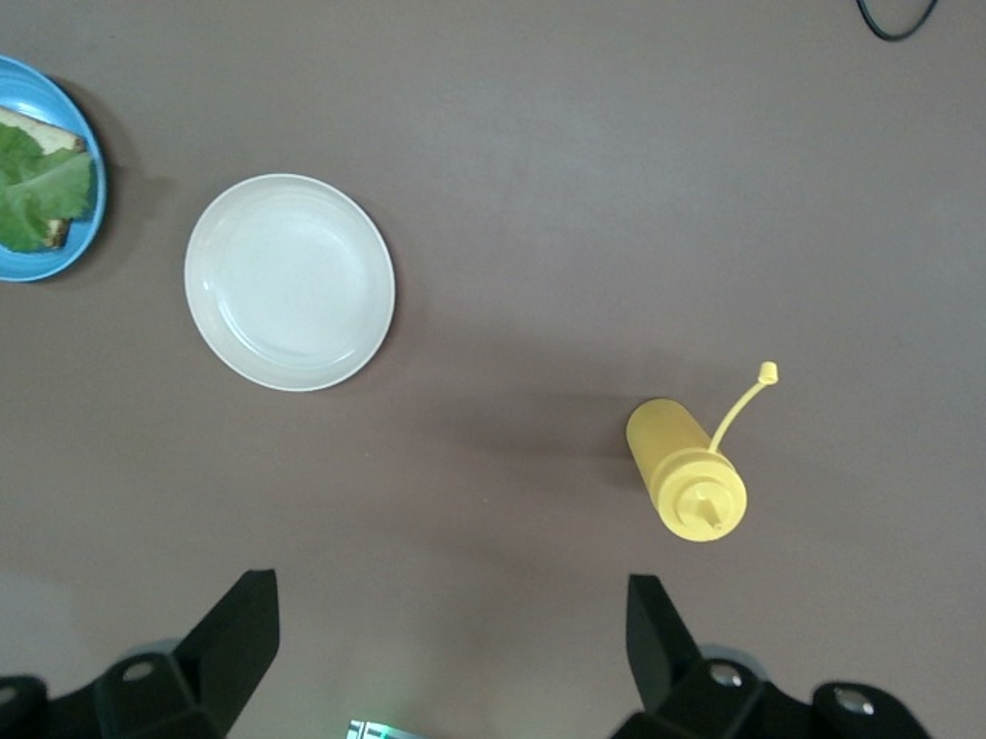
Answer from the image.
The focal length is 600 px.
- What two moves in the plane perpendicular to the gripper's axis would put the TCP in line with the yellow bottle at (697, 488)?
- right 15.1 cm, down 4.9 cm
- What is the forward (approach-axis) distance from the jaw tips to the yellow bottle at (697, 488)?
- 23.9 cm
